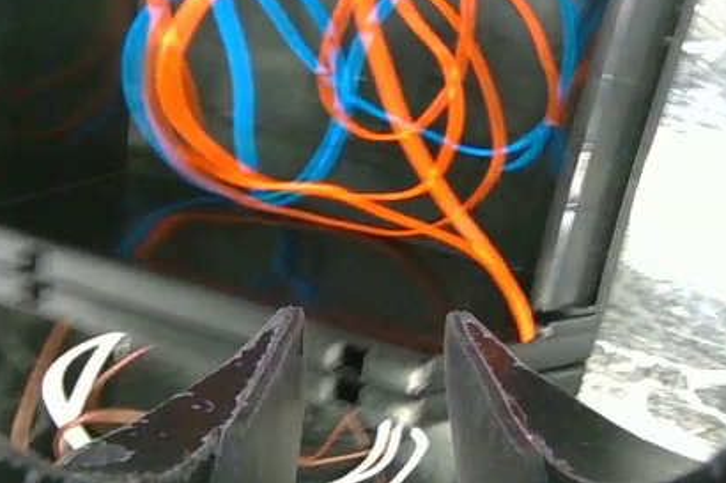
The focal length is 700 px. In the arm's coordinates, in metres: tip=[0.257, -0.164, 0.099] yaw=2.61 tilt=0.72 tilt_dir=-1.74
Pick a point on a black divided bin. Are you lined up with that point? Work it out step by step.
Black divided bin: pixel (59, 213)
Spot straight below the gripper: (452, 248)
Error right in the image ≈ -0.106 m
Error up in the image ≈ 0.016 m
Image right, in the arm's axes = (cos(yaw), sin(yaw)) = (cos(2.61), sin(2.61)) = (-0.862, 0.507)
Image up, in the arm's axes = (-sin(yaw), cos(yaw)) = (-0.507, -0.862)
Move = error right × image right + error up × image up = -0.106 × (-0.862, 0.507) + 0.016 × (-0.507, -0.862) = (0.083, -0.068) m
Target = tip + move = (0.257, -0.164) + (0.083, -0.068) = (0.340, -0.232) m
Length of the move = √(0.083² + (-0.068)²) = 0.107 m
Lined up (within 0.02 m)? 0.107 ≥ 0.02, so no
